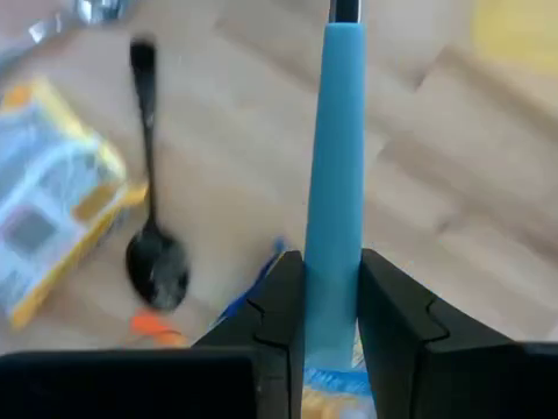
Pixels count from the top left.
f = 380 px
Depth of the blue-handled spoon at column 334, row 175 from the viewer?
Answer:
The depth is 9.6 centimetres.
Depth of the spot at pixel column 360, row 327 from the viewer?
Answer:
The depth is 10.1 centimetres.
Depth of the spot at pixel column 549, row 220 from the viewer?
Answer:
The depth is 28.8 centimetres.
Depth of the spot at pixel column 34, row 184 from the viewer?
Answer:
The depth is 24.9 centimetres.
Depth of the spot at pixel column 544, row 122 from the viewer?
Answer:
The depth is 28.2 centimetres.
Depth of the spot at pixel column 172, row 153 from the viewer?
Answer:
The depth is 28.8 centimetres.
